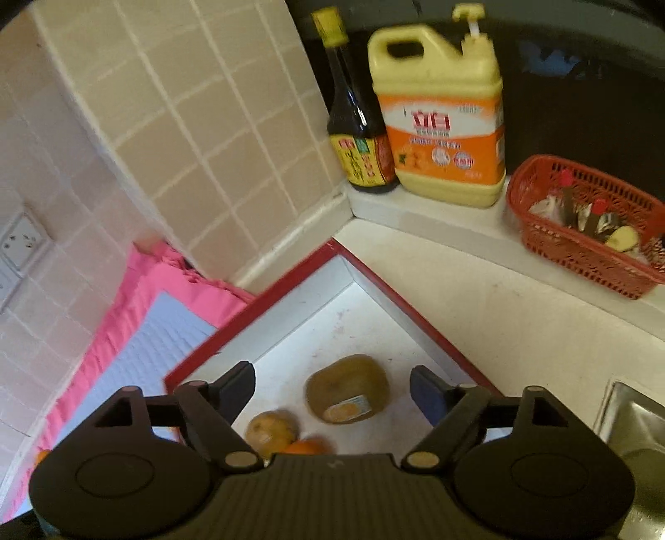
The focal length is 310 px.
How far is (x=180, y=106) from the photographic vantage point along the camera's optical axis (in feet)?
0.85

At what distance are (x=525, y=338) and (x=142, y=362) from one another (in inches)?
20.00

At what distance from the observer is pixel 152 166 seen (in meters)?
0.27

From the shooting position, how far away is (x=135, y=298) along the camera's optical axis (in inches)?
18.10

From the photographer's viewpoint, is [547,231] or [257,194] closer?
[547,231]

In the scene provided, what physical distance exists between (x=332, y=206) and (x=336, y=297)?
0.612 feet

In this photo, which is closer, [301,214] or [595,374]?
[595,374]

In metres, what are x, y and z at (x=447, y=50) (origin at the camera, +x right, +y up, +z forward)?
(0.117, 0.249, 0.232)

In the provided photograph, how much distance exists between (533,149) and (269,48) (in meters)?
0.35

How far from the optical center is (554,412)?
0.221 ft

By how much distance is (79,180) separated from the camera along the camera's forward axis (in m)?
0.34

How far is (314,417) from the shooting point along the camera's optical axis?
0.872 feet

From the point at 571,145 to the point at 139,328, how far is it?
26.24 inches

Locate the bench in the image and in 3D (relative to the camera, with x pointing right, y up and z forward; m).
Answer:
(477,299), at (0.165, -0.009, 0.332)

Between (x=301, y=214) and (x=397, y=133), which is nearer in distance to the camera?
(x=397, y=133)

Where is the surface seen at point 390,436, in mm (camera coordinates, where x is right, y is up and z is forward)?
(46, -118, 232)

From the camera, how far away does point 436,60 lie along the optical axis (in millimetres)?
240

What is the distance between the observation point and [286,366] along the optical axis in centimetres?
31.0
